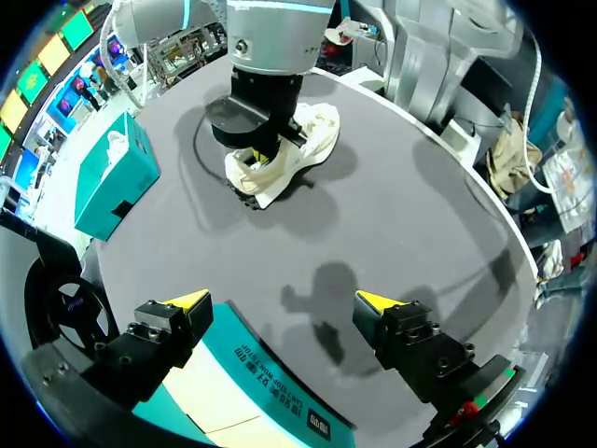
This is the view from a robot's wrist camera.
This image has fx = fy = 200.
For the spot at pixel x=326, y=67 and the spot at pixel x=164, y=181, how much farther from the camera is the first in centimetres? Roughly is fine. Answer: roughly 110 cm
For the spot at pixel x=212, y=222 and the spot at pixel x=286, y=304, how much farther from the camera is the first in centimetres? Roughly is fine. Answer: roughly 7 cm
For the spot at pixel x=208, y=65 and the spot at pixel x=256, y=156, how much farther from the camera is the first in centimetres? Roughly is fine. Answer: roughly 37 cm
does the spot at pixel x=159, y=103 exceed 200 cm in distance from the camera
(Y/N) Answer: N
